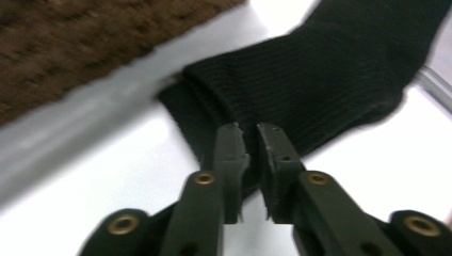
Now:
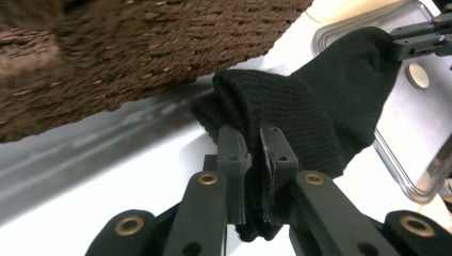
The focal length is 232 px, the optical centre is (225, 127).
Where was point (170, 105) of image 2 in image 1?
[130, 84]
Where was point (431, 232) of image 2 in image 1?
on the gripper
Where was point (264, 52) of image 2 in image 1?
[243, 1]
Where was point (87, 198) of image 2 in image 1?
[42, 204]
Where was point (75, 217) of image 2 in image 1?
[28, 227]
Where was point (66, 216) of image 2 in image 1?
[18, 227]
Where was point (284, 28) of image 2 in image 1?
out of view
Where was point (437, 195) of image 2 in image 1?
out of view
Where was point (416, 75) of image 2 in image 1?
out of view
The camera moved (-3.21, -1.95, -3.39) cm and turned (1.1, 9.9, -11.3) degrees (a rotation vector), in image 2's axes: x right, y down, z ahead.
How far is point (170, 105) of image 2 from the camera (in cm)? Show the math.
In image 1: (130, 84)
Lens distortion: small
Corrected for the turn = (130, 84) rotated by (-1.1, -9.9, 11.3) degrees = (91, 62)
Disparity in x = 91 - 170 = -79 px
Pixels from centre = 91 - 225 = -134 px
Depth = (focal length * move right - pixels from centre * move ahead) / disparity = (232 * (-3.21) - (-134) * (-3.39)) / (-79) = (-744.72 - 454.26) / (-79) = -1198.98 / (-79) = 15.2 cm
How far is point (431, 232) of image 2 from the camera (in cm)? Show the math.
In image 1: it moves with the camera, so can't triangulate
Estimated depth: about 5.2 cm
